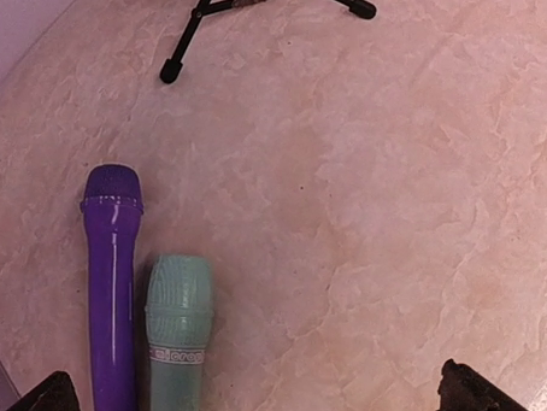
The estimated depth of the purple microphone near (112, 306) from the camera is 27.5 centimeters.
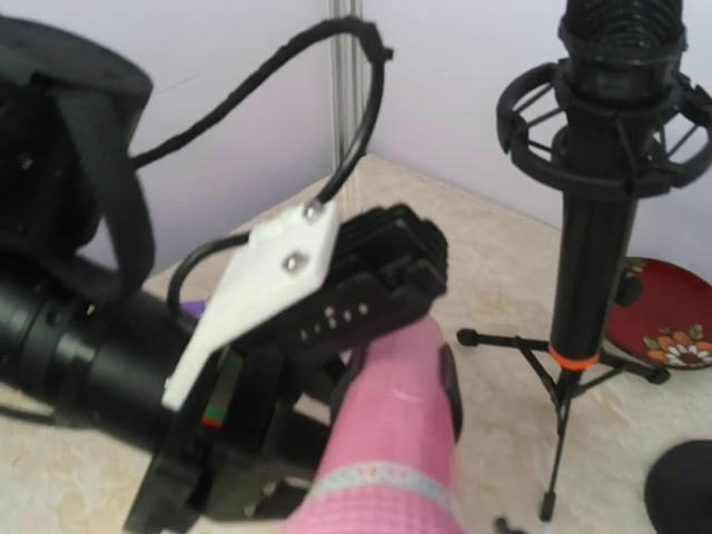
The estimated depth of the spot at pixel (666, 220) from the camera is 54.8 centimeters.
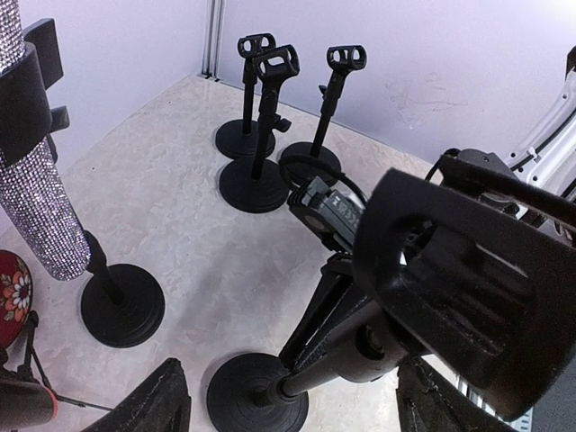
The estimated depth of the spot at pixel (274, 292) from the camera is 40.6 centimeters.
